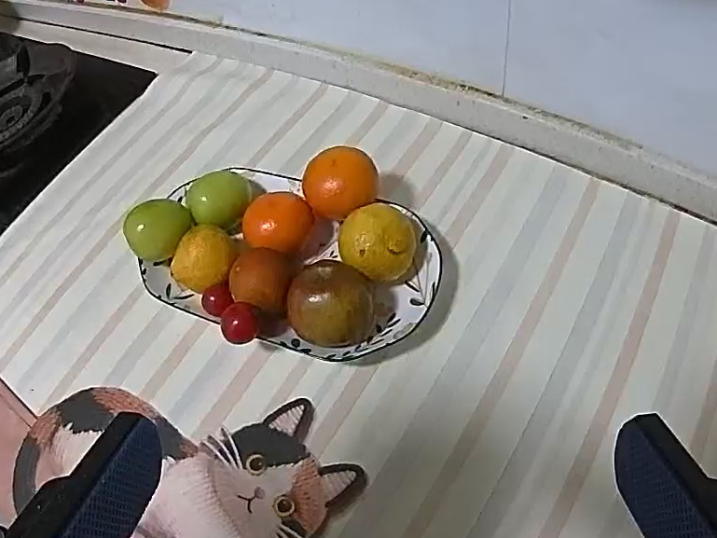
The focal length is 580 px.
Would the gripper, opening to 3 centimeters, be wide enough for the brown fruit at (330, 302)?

No.

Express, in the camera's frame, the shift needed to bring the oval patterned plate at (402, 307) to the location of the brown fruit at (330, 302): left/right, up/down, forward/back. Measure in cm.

5 to the left, 1 up and 5 back

